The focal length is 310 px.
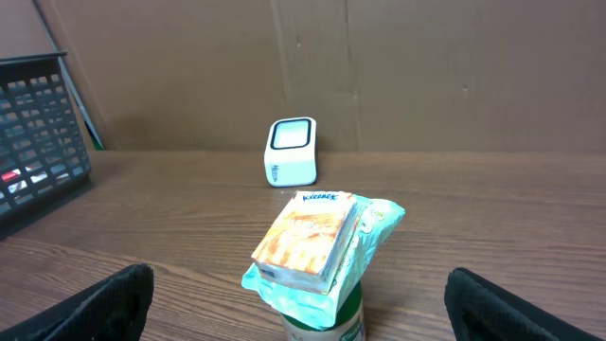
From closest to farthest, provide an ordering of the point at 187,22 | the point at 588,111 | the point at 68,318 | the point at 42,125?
the point at 68,318 < the point at 588,111 < the point at 42,125 < the point at 187,22

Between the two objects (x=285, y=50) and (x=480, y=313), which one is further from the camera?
(x=285, y=50)

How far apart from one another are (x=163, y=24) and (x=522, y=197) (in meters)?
0.764

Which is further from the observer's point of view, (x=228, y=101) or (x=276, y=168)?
(x=228, y=101)

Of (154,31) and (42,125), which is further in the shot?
(154,31)

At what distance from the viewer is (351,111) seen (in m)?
0.618

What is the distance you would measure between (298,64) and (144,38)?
39.8cm

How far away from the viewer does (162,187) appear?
24.81 inches

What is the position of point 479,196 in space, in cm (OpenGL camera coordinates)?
(25.5, -3.9, -43.4)

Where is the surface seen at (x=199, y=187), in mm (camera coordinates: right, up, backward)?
(-199, -35, -604)

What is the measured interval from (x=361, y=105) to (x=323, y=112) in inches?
3.19

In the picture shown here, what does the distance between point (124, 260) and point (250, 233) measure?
0.583 feet

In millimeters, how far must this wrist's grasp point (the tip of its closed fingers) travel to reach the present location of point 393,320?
231

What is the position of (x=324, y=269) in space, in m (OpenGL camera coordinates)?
(0.015, -0.062, -0.189)

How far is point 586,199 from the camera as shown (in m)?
0.394

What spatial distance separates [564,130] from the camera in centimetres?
49.7

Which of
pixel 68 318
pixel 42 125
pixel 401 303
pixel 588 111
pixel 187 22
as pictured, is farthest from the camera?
pixel 187 22

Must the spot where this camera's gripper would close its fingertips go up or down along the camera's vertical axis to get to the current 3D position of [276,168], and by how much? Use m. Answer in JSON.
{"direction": "up", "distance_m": 0.037}

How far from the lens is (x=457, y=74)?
518 mm

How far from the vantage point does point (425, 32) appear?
0.507 meters

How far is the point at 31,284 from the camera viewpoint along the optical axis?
1.331 ft

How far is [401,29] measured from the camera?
51.9 centimetres

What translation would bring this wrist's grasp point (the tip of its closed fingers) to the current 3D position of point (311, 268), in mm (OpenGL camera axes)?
(7, -26, -94)

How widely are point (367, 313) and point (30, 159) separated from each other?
629 millimetres

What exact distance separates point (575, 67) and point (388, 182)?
12.68 inches

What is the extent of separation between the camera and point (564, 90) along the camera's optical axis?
473 mm

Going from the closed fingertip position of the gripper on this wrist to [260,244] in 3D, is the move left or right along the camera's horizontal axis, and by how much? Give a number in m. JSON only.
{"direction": "left", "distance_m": 0.028}
